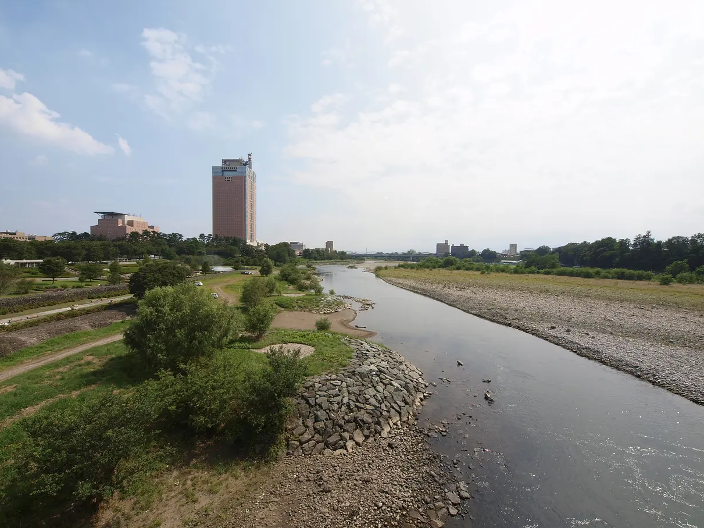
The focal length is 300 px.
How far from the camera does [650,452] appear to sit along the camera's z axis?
477 inches

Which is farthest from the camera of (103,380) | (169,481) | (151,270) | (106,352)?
(151,270)

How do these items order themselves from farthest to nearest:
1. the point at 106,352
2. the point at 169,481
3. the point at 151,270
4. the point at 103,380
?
1. the point at 151,270
2. the point at 106,352
3. the point at 103,380
4. the point at 169,481

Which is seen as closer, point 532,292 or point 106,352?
point 106,352

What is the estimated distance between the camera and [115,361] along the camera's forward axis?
16.9 metres

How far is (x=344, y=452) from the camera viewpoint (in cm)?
1127

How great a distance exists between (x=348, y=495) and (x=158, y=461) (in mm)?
6016

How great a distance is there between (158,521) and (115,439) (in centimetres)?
244

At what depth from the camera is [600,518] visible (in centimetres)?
917

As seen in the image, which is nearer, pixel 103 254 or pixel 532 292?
pixel 532 292

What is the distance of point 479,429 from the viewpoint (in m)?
13.3

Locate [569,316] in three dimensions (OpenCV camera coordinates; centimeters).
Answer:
(2378, 584, 3374)

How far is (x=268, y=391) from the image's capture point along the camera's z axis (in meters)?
11.4

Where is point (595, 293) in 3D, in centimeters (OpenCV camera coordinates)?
(3715, 459, 4710)

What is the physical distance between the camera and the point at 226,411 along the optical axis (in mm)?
11237

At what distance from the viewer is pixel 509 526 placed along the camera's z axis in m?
8.75

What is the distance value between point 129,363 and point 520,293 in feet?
174

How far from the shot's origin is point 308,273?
253 feet

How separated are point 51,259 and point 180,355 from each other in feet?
146

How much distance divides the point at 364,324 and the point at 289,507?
2368cm

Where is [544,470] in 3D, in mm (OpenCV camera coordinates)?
(6869, 7400, 11030)

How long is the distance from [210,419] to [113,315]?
73.8 ft

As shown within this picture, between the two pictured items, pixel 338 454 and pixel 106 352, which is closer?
pixel 338 454
